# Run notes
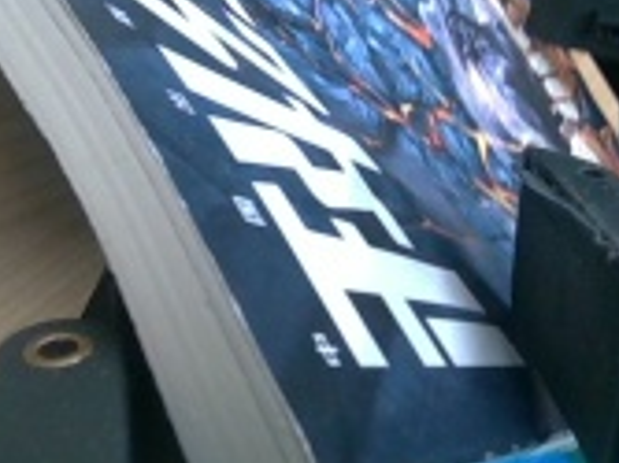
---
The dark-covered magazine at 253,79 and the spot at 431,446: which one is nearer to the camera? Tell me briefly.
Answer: The spot at 431,446.
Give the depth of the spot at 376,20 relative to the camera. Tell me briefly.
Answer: About 187 mm.
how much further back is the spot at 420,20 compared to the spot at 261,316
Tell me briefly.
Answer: by 135 mm
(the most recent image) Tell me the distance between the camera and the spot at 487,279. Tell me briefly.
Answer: Approximately 144 mm.
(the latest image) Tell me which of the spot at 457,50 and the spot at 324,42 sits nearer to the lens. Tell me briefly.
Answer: The spot at 324,42, it seems.
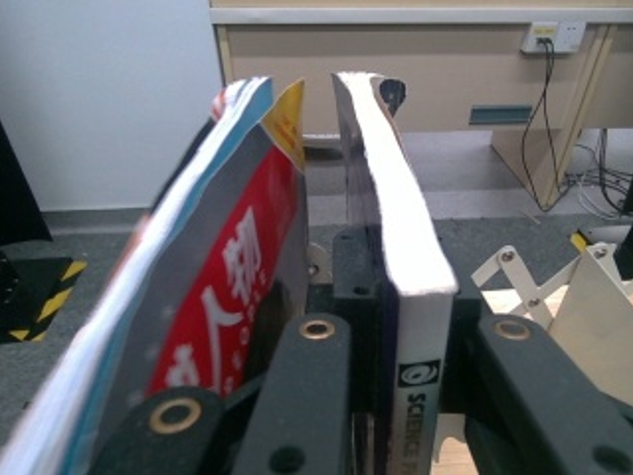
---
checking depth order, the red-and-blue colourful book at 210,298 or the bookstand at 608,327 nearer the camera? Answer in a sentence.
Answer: It's the red-and-blue colourful book.
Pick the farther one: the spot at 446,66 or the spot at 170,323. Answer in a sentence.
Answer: The spot at 446,66 sits farther back.
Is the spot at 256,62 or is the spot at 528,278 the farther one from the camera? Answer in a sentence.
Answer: The spot at 256,62 sits farther back.
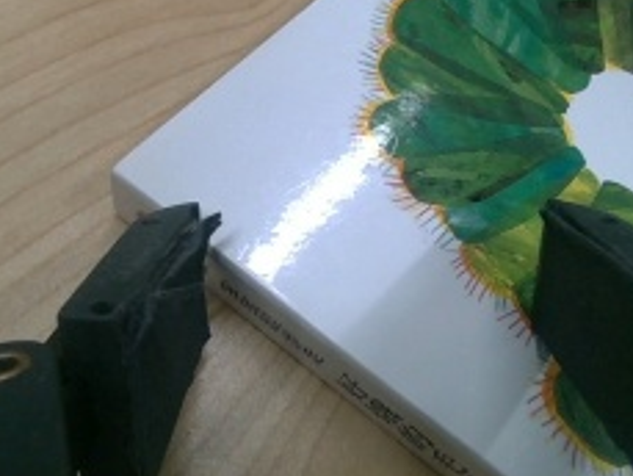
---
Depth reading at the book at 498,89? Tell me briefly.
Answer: 130 mm.
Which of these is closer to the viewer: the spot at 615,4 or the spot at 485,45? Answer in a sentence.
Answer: The spot at 485,45 is the nearer one.
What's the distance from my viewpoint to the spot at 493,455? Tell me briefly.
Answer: Around 85 mm.
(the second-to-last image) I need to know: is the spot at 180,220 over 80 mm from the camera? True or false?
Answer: True.
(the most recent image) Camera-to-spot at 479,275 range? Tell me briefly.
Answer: About 98 mm.
